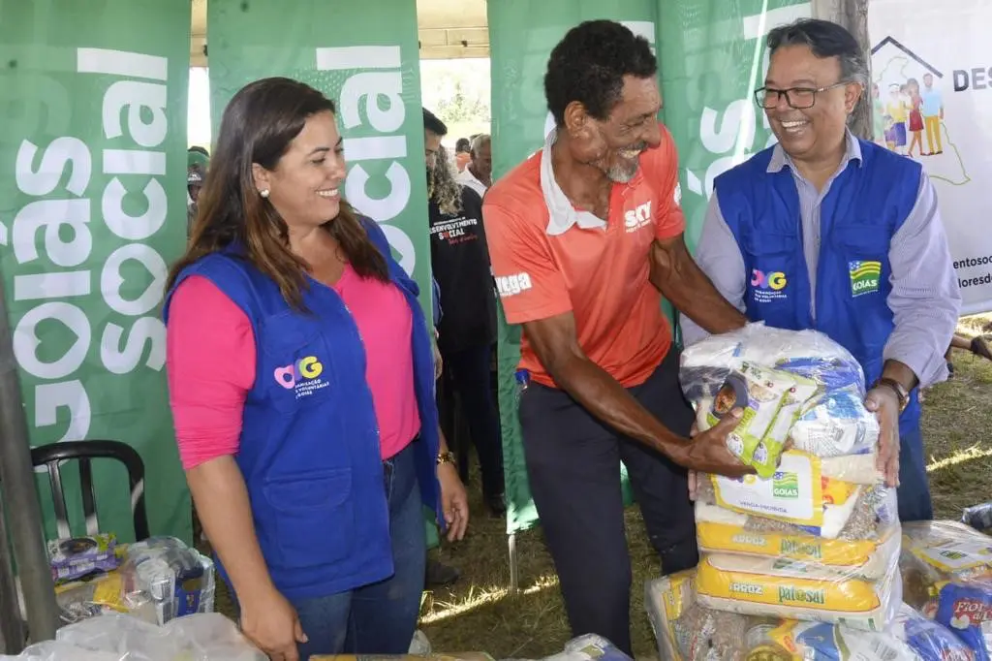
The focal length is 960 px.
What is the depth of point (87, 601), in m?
2.873
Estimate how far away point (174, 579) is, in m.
2.959
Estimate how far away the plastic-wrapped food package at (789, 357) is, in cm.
188.4
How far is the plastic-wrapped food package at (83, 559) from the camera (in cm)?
296.3
